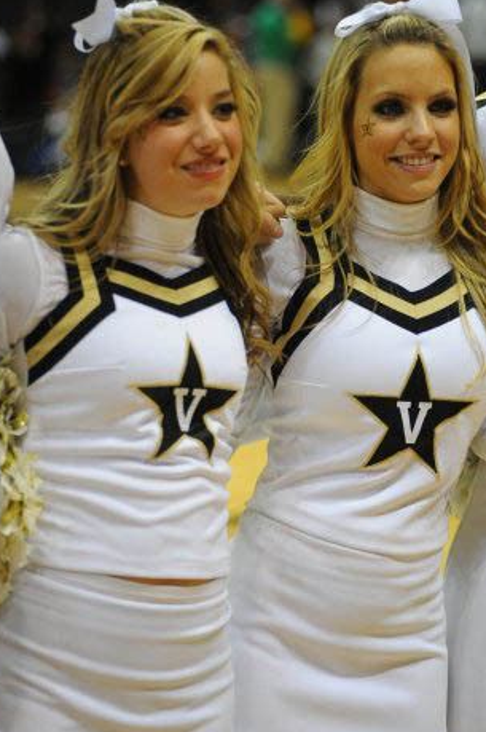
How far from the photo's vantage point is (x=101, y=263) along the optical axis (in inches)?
173

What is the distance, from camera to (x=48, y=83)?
19.3 m

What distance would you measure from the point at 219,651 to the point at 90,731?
261mm

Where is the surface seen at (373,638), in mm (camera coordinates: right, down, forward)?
(210, 437, 4735)

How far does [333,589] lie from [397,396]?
32 cm

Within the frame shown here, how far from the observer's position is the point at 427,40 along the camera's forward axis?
16.0ft

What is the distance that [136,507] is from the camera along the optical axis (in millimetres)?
4284

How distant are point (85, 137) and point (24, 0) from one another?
19027 mm

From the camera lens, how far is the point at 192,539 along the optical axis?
4.33 metres

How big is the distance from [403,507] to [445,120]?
0.64m

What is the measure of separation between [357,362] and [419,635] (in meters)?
0.47

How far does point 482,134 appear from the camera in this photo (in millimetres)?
5081

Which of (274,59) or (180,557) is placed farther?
(274,59)

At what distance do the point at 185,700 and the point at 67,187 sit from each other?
79cm

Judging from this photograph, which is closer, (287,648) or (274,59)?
(287,648)

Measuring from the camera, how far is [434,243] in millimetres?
4991

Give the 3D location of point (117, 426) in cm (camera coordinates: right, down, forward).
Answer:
(-18, 9, 430)

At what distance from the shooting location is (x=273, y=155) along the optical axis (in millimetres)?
19024

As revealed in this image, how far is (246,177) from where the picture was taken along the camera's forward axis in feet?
15.3

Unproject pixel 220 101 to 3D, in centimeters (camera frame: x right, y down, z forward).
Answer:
(-3, -40, 448)

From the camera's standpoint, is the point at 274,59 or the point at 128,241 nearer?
the point at 128,241
